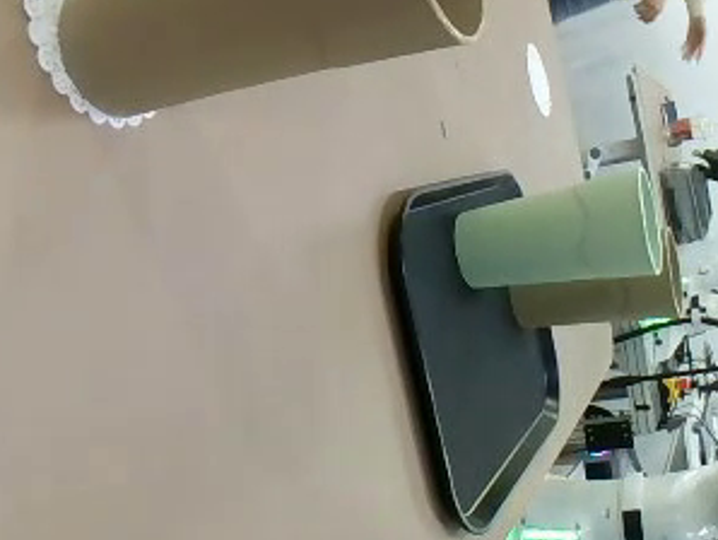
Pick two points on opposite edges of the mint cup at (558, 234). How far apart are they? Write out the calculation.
Physical size: about 7.2 cm
Edge pixels: (553, 190), (564, 281)
Apparent size = sqrt((564 - 553)^2 + (281 - 190)^2) = 92 px
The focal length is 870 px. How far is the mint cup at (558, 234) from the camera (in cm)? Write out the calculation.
Depth = focal length * physical size / apparent size = 870 * 7.2 / 92 = 68.1 cm
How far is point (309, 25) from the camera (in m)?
0.284
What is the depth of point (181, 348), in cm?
37.5
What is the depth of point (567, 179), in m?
1.142
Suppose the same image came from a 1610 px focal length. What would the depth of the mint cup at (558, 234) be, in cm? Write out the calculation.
Depth = focal length * physical size / apparent size = 1610 * 7.2 / 92 = 126.0 cm
